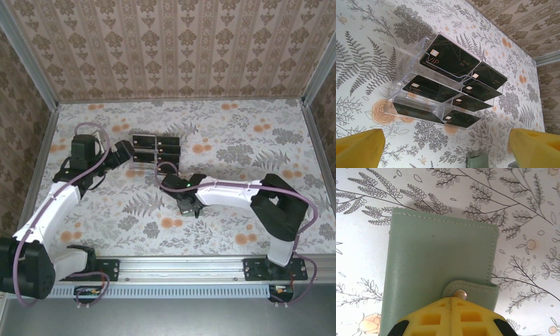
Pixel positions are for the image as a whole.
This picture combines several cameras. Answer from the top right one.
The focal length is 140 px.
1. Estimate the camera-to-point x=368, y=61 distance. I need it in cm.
22.6
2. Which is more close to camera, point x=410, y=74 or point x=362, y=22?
point x=410, y=74
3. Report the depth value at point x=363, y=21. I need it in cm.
23.2
